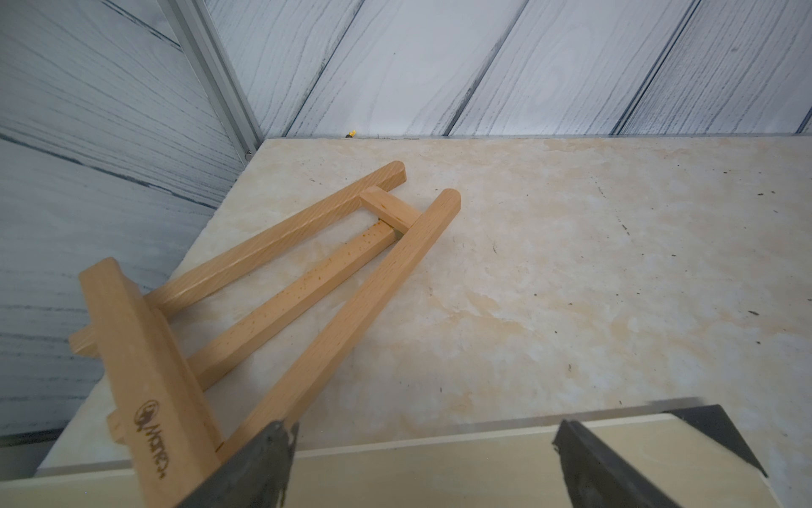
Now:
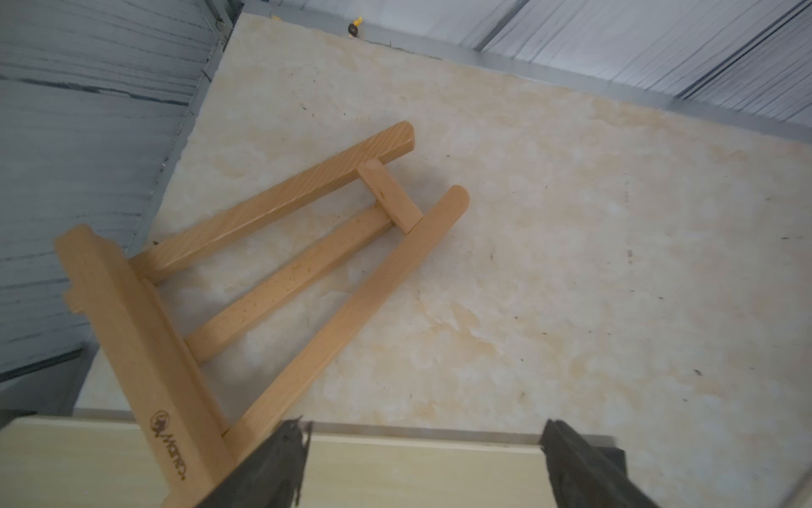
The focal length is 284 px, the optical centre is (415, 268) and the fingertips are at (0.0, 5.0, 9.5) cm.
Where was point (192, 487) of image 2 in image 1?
[172, 485]
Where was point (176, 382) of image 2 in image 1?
[173, 379]
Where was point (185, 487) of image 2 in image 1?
[163, 486]
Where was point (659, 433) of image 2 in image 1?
[751, 384]
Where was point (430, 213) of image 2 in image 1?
[428, 210]
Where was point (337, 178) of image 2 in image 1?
[342, 203]
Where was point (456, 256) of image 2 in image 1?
[461, 255]
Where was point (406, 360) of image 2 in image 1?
[428, 353]
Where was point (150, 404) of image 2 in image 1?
[139, 395]
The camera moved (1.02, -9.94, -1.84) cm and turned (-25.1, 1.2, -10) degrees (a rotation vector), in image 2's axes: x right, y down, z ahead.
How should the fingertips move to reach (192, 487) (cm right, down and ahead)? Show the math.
In image 1: (172, 485)
Lens distortion: small
With the camera's turn undone = (172, 485) rotated by (25.1, -1.2, 10) degrees = (184, 296)
Parallax in y = 296 - 487 = -191 px
Pixels from centre = 296 - 268 = 28 px
Depth = (focal length * move down - pixels from centre * move ahead) / parallax = (284 * (-9.94) - 28 * (-1.84)) / (-191) = (-2822.96 - (-51.52)) / (-191) = -2771.44 / (-191) = 14.5 cm
Right of the camera ≈ -11.5 cm
Down from the camera ≈ 10.5 cm
Offset = (right, down, depth) - fingertips = (-11.5, 10.5, 14.5) - (0.0, 5.0, 9.5) = (-11.5, 5.5, 5.0) cm
Between the fingers? no
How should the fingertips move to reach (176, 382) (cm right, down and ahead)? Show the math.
In image 1: (173, 379)
Lens distortion: small
With the camera's turn undone = (173, 379) rotated by (25.1, -1.2, 10) degrees = (168, 208)
Parallax in y = 208 - 382 = -174 px
Pixels from centre = 208 - 268 = -60 px
Depth = (focal length * move down - pixels from centre * move ahead) / parallax = (284 * (-9.94) - (-60) * (-1.84)) / (-174) = (-2822.96 - 110.4) / (-174) = -2933.36 / (-174) = 16.9 cm
Right of the camera ≈ -14.3 cm
Down from the camera ≈ 6.3 cm
Offset = (right, down, depth) - fingertips = (-14.3, 6.3, 16.9) - (0.0, 5.0, 9.5) = (-14.3, 1.3, 7.4) cm
Between the fingers? no
